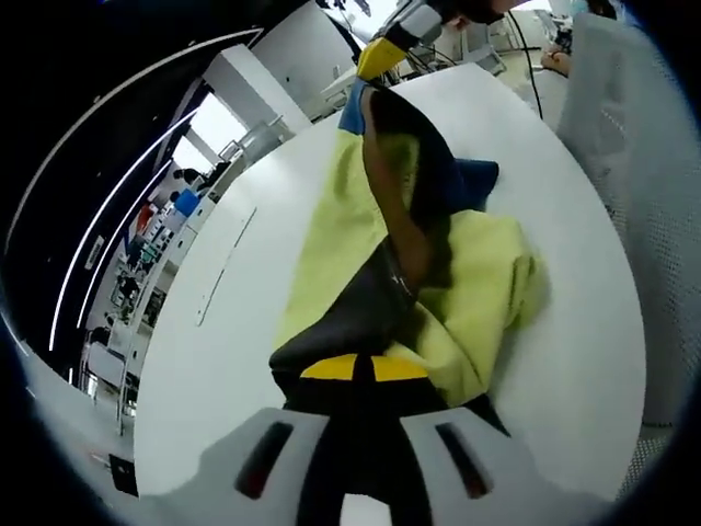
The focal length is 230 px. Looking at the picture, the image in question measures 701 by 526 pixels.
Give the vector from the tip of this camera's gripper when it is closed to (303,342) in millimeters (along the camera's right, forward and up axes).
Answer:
(-31, 3, 1)

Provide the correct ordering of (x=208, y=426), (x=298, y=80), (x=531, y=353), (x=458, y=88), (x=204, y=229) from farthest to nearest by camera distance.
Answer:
(x=298, y=80), (x=204, y=229), (x=458, y=88), (x=208, y=426), (x=531, y=353)

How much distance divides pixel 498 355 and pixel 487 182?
0.148 metres

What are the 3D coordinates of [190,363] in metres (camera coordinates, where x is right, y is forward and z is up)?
(-0.306, 0.298, -0.188)

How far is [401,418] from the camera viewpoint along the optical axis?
6.1 cm

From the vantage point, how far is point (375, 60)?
0.466 ft

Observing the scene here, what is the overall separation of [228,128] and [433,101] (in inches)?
224.57

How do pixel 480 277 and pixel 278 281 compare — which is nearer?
pixel 480 277

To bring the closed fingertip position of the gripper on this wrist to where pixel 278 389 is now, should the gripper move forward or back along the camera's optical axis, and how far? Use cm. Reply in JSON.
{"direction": "forward", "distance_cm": 5.5}

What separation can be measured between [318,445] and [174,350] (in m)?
0.549

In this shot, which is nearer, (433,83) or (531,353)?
(531,353)

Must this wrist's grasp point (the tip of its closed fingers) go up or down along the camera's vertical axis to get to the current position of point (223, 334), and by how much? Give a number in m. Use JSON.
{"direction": "down", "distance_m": 0.061}

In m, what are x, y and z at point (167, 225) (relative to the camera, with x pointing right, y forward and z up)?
(-2.417, 2.106, 0.409)

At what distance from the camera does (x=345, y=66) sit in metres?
3.362

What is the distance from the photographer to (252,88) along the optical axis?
2896 millimetres

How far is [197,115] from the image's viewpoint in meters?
3.842

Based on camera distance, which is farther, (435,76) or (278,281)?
(435,76)

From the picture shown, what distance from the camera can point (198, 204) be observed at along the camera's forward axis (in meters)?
1.958

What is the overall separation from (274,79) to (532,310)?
5.036 meters

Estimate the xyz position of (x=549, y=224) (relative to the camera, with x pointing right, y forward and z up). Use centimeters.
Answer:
(14.4, 13.2, 2.6)

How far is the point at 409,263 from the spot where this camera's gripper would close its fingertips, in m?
0.058

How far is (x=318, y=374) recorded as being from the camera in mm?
91

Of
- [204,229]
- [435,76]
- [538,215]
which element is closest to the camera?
[538,215]

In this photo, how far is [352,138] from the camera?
16.2cm

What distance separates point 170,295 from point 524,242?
986 millimetres

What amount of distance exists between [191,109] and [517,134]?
6.472 m

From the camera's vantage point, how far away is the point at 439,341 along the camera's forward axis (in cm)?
11.1
